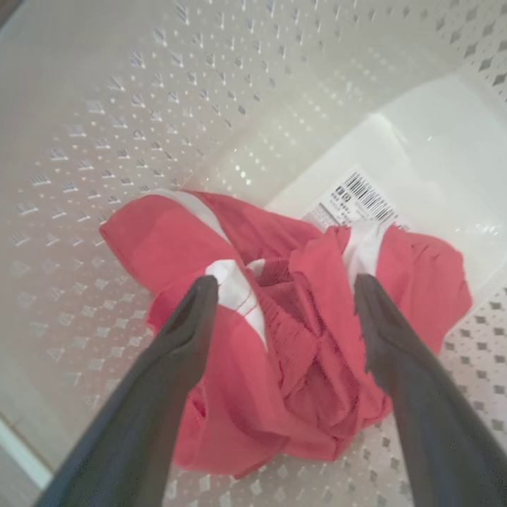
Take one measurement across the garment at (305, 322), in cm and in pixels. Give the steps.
Physical size ~ 14.7 cm
Edges: (271, 213), (346, 448)
Size in the image = sqrt((346 - 271)**2 + (448 - 213)**2) = 247 px
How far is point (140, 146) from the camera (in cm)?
16.8
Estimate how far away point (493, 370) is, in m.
0.185
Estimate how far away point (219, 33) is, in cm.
14.5
